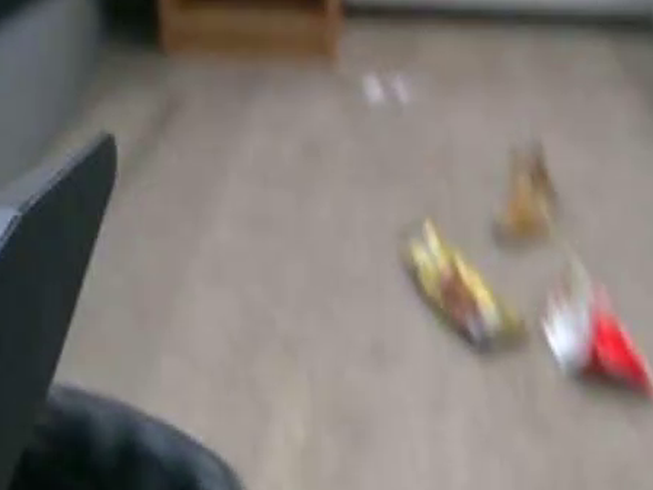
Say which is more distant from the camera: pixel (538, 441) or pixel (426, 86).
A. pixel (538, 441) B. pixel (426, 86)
B

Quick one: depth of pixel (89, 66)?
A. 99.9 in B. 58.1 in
B

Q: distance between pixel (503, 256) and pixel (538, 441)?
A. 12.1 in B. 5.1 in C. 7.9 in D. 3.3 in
A

